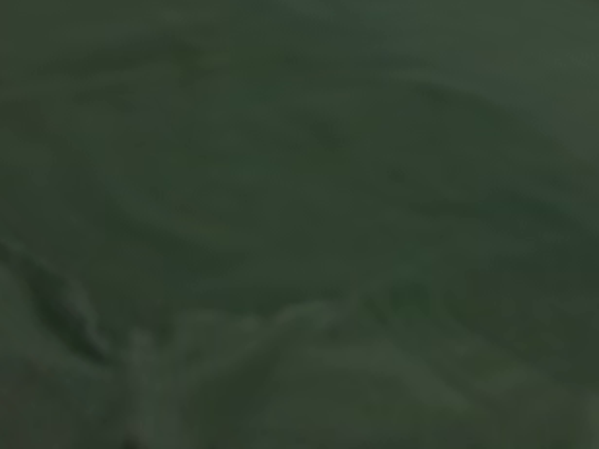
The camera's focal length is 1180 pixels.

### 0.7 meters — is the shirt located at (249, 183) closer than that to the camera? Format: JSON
{"value": true}

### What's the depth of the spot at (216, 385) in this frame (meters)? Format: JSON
{"value_m": 0.304}

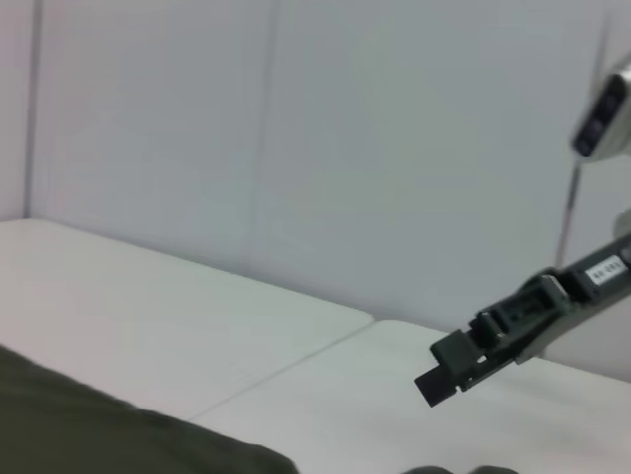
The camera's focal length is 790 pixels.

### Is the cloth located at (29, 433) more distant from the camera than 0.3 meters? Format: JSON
{"value": true}

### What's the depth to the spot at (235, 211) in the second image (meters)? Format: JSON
{"value_m": 1.026}

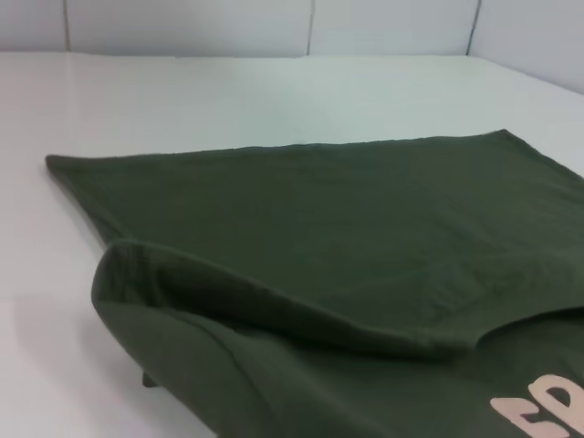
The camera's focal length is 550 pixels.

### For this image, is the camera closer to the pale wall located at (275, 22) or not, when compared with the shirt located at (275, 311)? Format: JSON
{"value": false}

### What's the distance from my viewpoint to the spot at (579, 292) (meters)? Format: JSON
{"value_m": 0.390}

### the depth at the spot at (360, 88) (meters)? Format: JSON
{"value_m": 0.823}

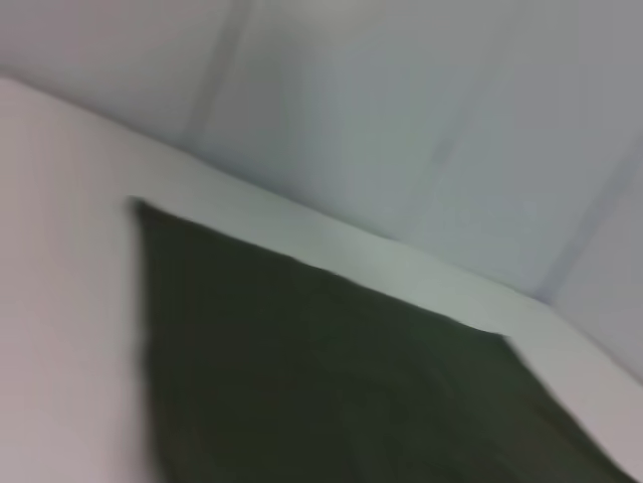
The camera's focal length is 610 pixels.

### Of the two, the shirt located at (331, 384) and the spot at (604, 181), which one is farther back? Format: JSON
{"value": "spot at (604, 181)"}

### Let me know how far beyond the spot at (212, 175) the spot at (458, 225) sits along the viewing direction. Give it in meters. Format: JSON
{"value_m": 0.244}

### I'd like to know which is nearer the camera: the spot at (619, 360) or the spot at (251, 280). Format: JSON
{"value": "spot at (251, 280)"}

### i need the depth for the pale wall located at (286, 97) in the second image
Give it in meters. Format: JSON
{"value_m": 0.960}

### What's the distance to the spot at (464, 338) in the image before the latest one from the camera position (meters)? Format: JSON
{"value_m": 0.320}

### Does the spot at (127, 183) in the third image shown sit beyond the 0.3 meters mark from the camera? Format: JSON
{"value": true}

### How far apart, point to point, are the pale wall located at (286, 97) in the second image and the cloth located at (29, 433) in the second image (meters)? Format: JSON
{"value_m": 0.532}

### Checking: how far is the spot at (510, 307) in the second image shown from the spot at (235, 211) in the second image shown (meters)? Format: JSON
{"value_m": 0.573}

